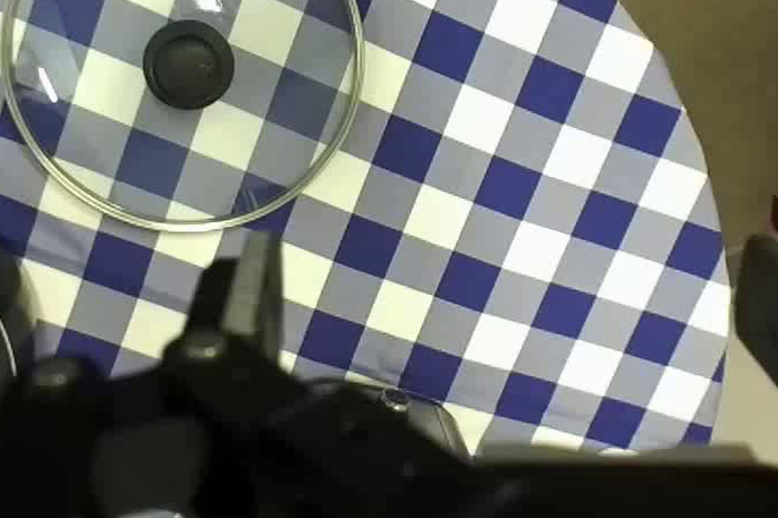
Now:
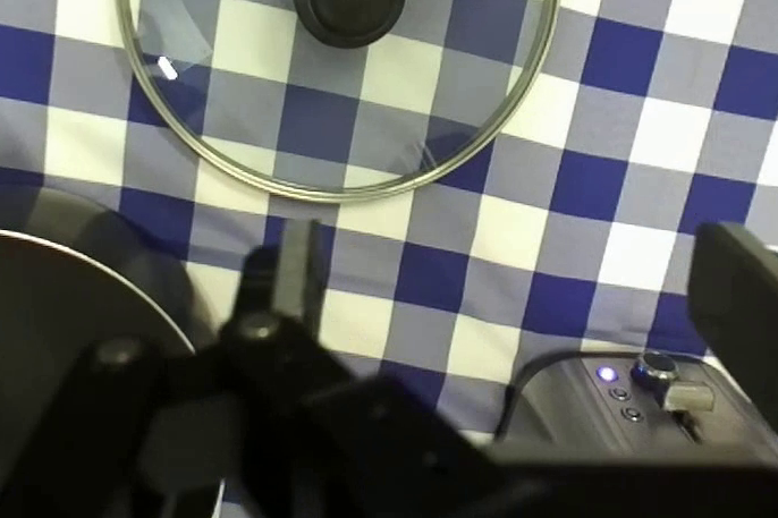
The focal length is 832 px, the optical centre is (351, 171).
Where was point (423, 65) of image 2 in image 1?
[246, 130]
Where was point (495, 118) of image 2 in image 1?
[298, 181]
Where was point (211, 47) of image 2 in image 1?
[75, 87]
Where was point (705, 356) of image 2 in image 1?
[447, 402]
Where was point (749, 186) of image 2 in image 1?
[495, 269]
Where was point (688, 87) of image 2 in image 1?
[457, 182]
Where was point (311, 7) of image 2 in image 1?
[153, 73]
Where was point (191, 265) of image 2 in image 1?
[25, 262]
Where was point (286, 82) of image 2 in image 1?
[131, 125]
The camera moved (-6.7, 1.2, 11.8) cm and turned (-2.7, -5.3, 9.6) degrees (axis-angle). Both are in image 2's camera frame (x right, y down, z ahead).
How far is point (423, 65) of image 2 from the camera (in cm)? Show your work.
Same point in image 1: (246, 130)
Lens distortion: small
With the camera's turn undone = (246, 130) rotated by (2.7, 5.3, -9.6) degrees = (314, 103)
Parallax in x = 314 - 423 = -109 px
Pixels from centre = 314 - 351 = -37 px
Depth = (focal length × move right - pixels from centre × move ahead) / parallax = (832 × (-6.7) - (-37) × 11.8) / (-109) = (-5574.4 - (-436.6)) / (-109) = -5137.8 / (-109) = 47.1 cm
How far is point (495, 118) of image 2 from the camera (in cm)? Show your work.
Same point in image 1: (298, 181)
Lens distortion: small
With the camera's turn undone = (298, 181) rotated by (2.7, 5.3, -9.6) degrees = (374, 144)
Parallax in x = 374 - 495 = -121 px
Pixels from centre = 374 - 351 = 23 px
Depth = (focal length × move right - pixels from centre × move ahead) / parallax = (832 × (-6.7) - 23 × 11.8) / (-121) = (-5574.4 - 271.4) / (-121) = -5845.8 / (-121) = 48.3 cm
